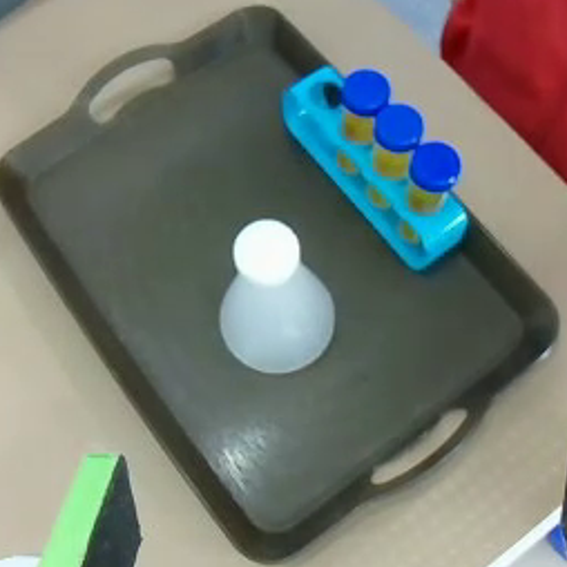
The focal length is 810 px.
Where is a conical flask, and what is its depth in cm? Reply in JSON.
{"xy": [273, 306], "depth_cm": 51.2}
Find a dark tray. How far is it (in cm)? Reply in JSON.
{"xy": [135, 197], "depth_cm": 63.9}
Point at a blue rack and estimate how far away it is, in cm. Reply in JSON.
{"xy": [378, 186], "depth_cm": 58.6}
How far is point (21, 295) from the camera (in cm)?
60.7
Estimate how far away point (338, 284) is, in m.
0.613
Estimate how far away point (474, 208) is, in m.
0.645
